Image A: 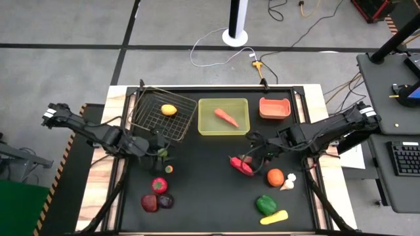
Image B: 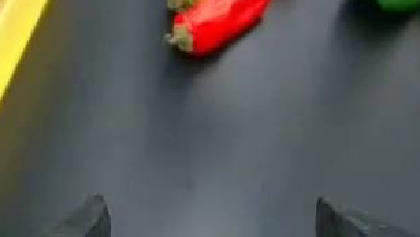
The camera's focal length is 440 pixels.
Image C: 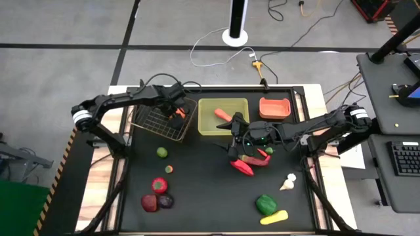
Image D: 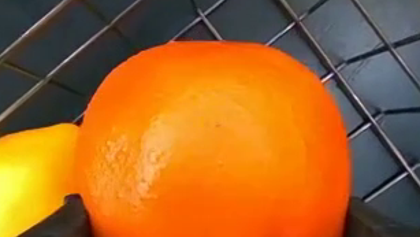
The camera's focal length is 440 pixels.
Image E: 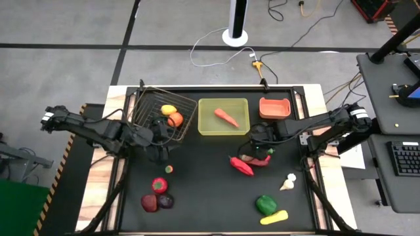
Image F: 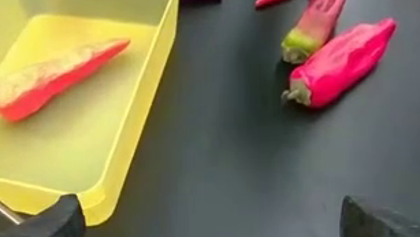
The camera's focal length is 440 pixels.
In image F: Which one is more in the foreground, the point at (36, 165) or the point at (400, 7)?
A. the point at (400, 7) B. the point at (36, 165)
B. the point at (36, 165)

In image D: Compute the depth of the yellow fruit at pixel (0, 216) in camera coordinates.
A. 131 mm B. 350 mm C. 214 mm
A. 131 mm

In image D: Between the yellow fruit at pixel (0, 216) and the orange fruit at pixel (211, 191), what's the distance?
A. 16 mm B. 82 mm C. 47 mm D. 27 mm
B. 82 mm

